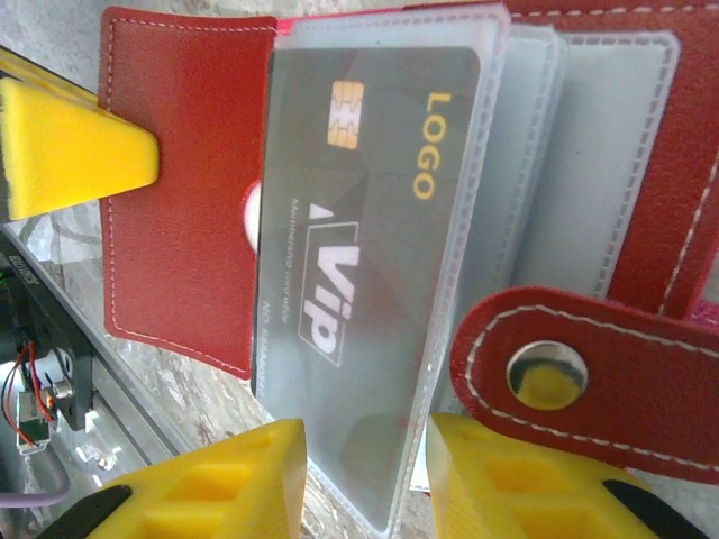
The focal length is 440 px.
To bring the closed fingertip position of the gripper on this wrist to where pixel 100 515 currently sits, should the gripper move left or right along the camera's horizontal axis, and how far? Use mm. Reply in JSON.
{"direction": "left", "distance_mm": 35}

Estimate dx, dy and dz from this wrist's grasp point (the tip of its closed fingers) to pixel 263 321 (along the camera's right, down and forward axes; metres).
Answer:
(-0.025, -0.023, 0.013)

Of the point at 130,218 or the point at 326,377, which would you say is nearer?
the point at 326,377

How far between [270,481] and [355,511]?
0.122 feet

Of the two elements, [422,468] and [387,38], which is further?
[422,468]

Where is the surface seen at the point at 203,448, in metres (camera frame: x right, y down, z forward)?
(-0.027, 0.031, 0.076)

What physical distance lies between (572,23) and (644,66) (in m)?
0.013

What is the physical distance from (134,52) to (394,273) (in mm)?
112

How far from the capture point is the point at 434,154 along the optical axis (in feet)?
0.212

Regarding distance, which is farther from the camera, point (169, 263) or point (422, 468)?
point (169, 263)

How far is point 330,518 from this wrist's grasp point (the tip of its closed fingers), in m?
0.063

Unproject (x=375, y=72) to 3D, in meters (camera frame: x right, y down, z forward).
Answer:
(0.002, -0.032, 0.070)

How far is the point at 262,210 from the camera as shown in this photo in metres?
0.100

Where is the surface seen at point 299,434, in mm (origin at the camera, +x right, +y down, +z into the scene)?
(-12, 32, 85)

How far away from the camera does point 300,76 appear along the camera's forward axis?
0.085 meters

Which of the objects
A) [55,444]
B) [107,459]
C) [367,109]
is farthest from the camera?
[55,444]

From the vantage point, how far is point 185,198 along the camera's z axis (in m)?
0.135

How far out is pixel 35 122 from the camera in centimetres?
10.8

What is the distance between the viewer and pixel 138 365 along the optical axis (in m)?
0.213

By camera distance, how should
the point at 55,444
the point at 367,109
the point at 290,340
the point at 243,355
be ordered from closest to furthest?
1. the point at 367,109
2. the point at 290,340
3. the point at 243,355
4. the point at 55,444

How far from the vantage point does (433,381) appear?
73 mm

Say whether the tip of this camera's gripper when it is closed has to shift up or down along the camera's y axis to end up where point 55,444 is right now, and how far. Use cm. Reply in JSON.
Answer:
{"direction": "down", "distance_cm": 10.2}

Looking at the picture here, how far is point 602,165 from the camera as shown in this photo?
66 mm

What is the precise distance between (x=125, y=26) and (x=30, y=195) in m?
0.057

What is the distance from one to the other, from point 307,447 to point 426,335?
4.7cm

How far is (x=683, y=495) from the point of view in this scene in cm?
7.4
